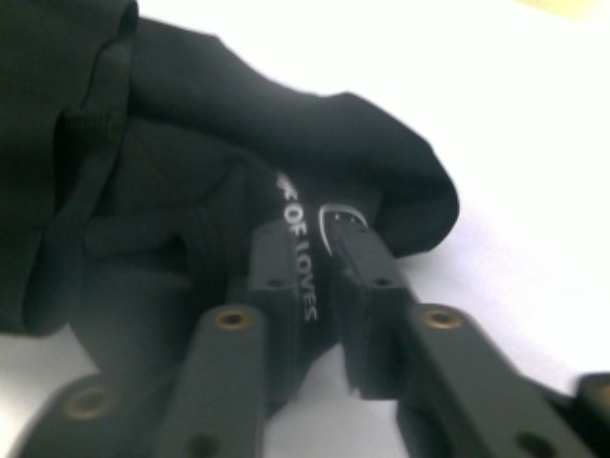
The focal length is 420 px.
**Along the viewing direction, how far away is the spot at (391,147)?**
The camera is 13.2 centimeters from the spot at (391,147).

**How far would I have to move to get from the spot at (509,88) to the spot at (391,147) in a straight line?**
Roughly 12.5 centimeters in a straight line.

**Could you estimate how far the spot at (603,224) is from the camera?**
Approximately 17.0 centimeters.

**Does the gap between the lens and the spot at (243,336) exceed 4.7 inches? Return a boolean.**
false

